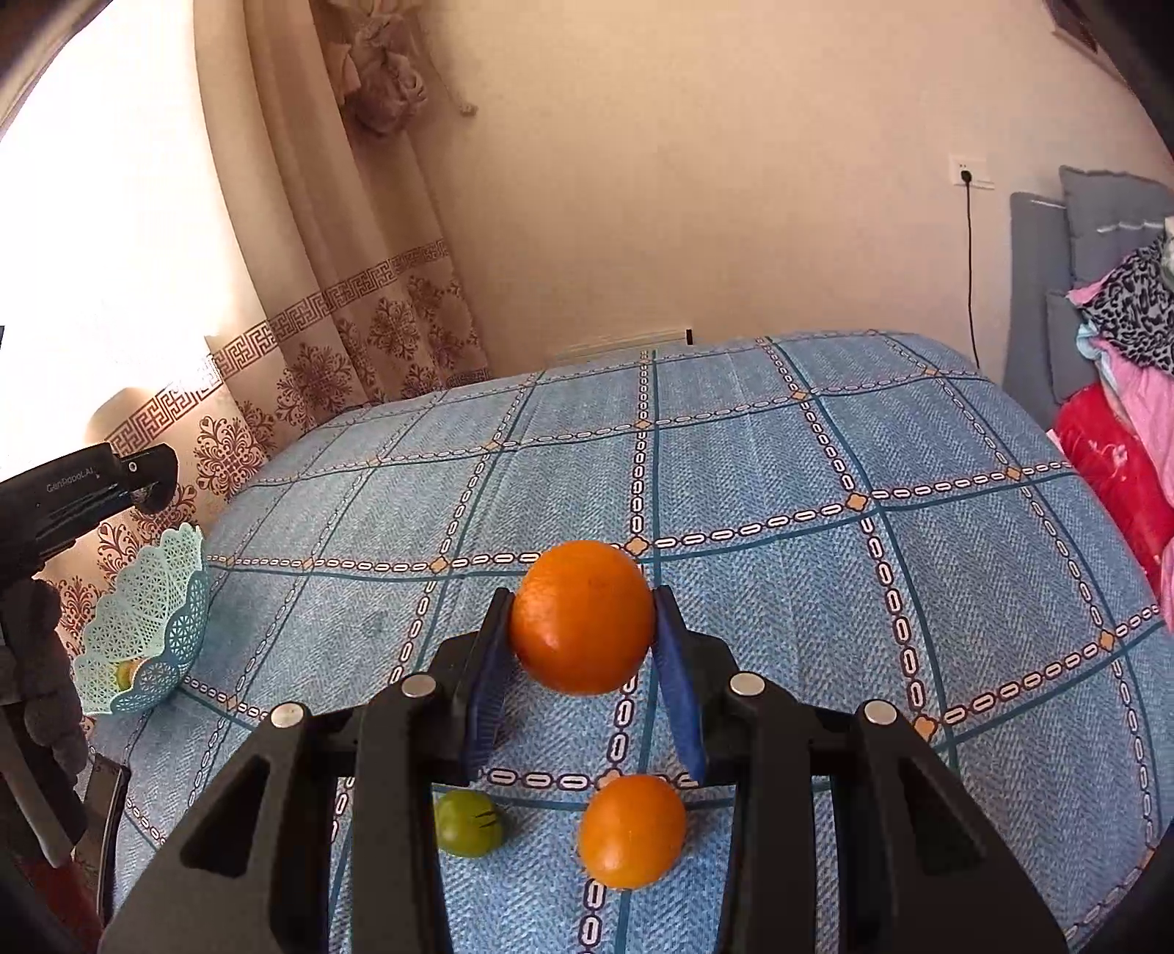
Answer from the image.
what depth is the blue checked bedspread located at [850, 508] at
8.6 inches.
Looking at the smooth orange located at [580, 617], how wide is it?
1.4 inches.
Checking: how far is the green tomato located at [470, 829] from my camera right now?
5.0 inches.
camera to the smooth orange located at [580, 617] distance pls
4.0 inches.
